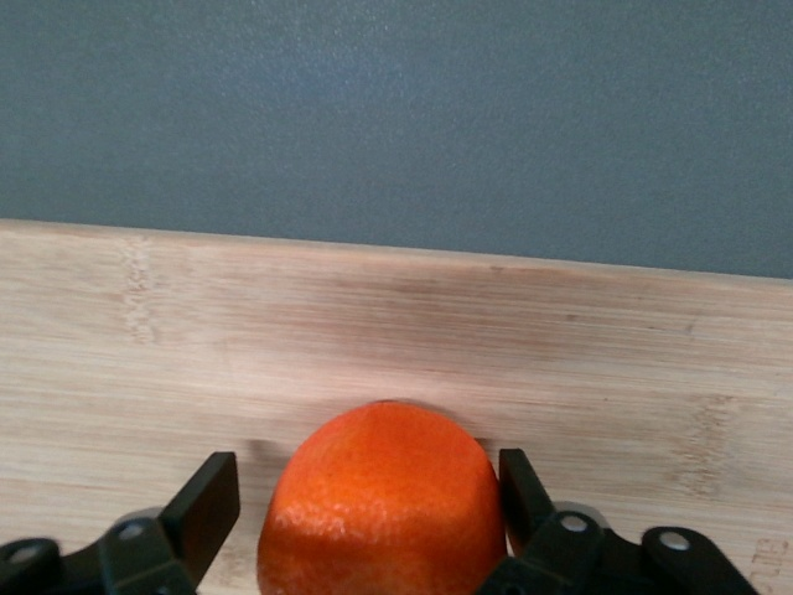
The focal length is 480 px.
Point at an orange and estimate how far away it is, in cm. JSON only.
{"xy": [387, 508], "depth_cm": 11.5}
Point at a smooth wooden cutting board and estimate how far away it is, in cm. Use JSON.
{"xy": [157, 350], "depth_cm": 15.7}
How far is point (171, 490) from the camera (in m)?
0.170
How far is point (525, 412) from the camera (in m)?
0.154
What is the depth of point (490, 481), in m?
0.134
